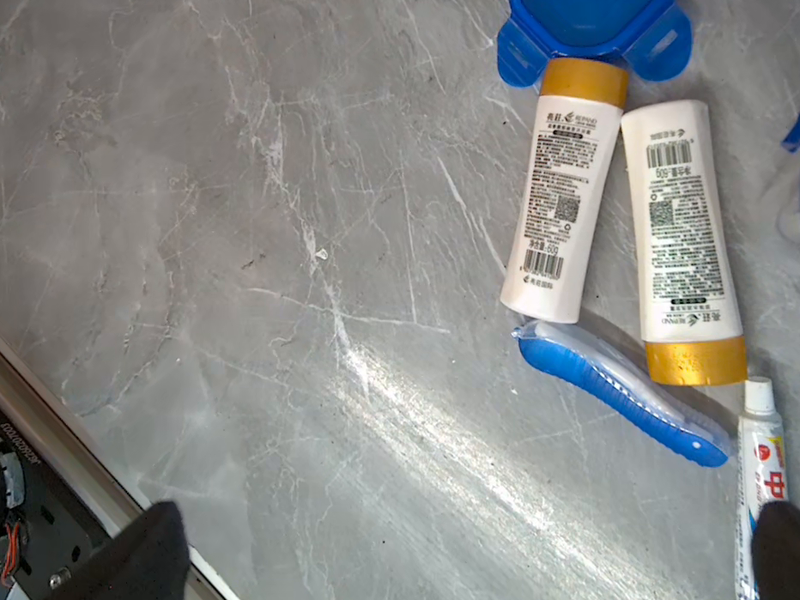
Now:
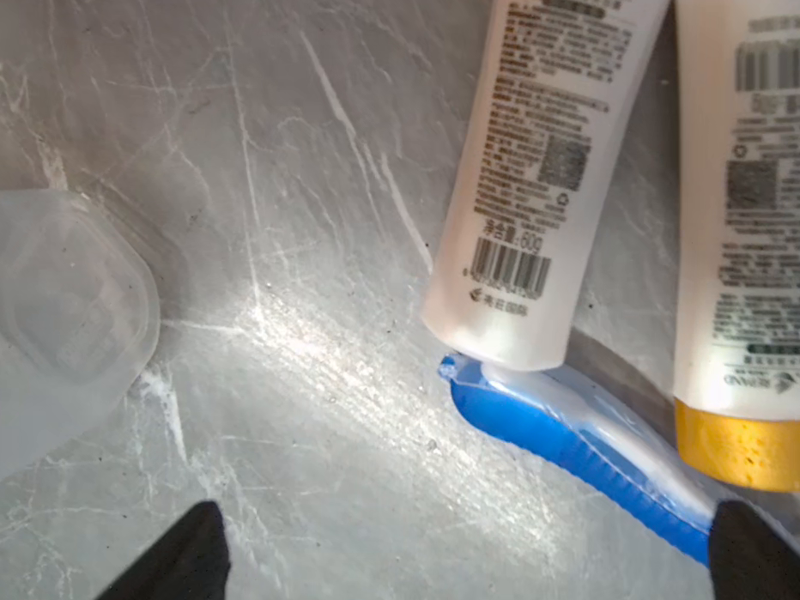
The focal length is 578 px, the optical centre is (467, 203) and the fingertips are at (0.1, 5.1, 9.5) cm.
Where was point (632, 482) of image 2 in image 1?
[624, 395]
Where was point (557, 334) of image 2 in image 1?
[572, 303]
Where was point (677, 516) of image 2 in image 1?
[650, 412]
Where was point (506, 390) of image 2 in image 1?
[548, 339]
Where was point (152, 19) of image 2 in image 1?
[364, 156]
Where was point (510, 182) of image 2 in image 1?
[541, 220]
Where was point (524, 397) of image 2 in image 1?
[558, 343]
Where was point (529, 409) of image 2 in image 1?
[562, 351]
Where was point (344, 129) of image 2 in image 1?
[460, 205]
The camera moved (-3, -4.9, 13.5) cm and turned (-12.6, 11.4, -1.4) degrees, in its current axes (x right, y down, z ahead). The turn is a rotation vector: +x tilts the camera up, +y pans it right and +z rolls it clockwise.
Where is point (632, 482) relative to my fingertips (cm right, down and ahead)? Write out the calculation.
Same point in image 1: (624, 395)
Lens distortion: small
Without the rotation = (624, 395) rotated by (12.6, -11.4, 1.4) degrees = (498, 259)
Disparity in y = 259 - 482 = -223 px
Pixels from centre = 259 - 203 = 56 px
Depth = (focal length · move down - pixels from centre · move ahead) / disparity = (578 · (-4.9) - 56 · 13.5) / (-223) = (-2832.2 - 756) / (-223) = -3588.2 / (-223) = 16.1 cm
Right of the camera ≈ 4.6 cm
Down from the camera ≈ 7.3 cm
Offset = (right, down, depth) - fingertips = (4.6, 7.3, 16.1) - (0.1, 5.1, 9.5) = (4.5, 2.2, 6.6) cm
Would closing now pinch that exact spot? no
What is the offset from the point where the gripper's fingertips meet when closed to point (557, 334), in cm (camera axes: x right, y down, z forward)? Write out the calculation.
Same point in image 1: (572, 303)
Lens distortion: small
Without the rotation = (572, 303) rotated by (12.6, -11.4, 1.4) degrees = (454, 175)
Disparity in y = 175 - 334 = -159 px
Pixels from centre = 175 - 203 = -28 px
Depth = (focal length · move down - pixels from centre · move ahead) / disparity = (578 · (-4.9) - (-28) · 13.5) / (-159) = (-2832.2 - (-378)) / (-159) = -2454.2 / (-159) = 15.4 cm
Right of the camera ≈ 2.4 cm
Down from the camera ≈ 3.3 cm
Offset = (right, down, depth) - fingertips = (2.4, 3.3, 15.4) - (0.1, 5.1, 9.5) = (2.3, -1.8, 5.9) cm
Would closing now pinch that exact spot? no
